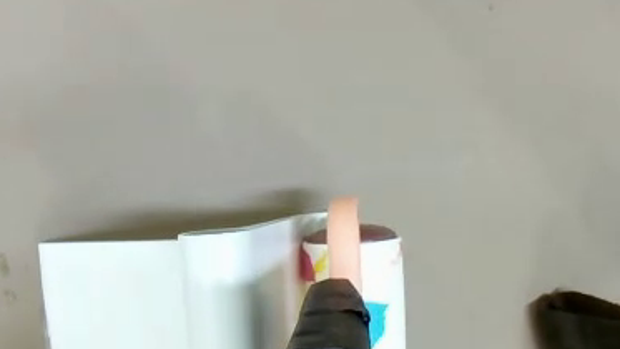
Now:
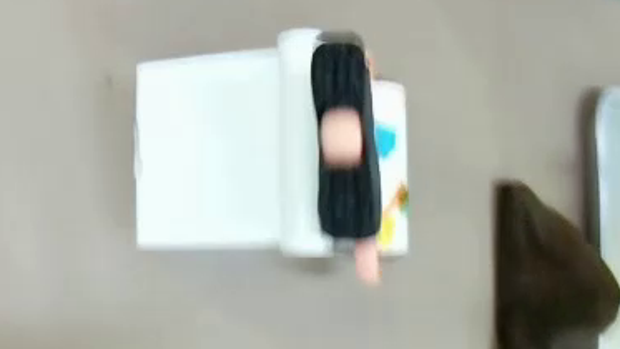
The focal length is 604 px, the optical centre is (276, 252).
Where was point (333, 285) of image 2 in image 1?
out of view
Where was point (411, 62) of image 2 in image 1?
[431, 159]
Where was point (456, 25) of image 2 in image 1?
[496, 92]
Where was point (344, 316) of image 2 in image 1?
out of view
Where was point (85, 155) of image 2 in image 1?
out of view
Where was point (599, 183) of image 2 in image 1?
out of view
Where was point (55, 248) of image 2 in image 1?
out of view
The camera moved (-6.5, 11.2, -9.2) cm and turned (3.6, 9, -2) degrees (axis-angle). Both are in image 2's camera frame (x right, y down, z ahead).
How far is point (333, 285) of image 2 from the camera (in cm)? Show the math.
Same point in image 1: out of view, so can't triangulate
Depth by eye ≈ 39.7 cm
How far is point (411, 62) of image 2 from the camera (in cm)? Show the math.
Same point in image 1: (431, 159)
Lens distortion: too large to triangulate
Depth by eye ≈ 42.3 cm
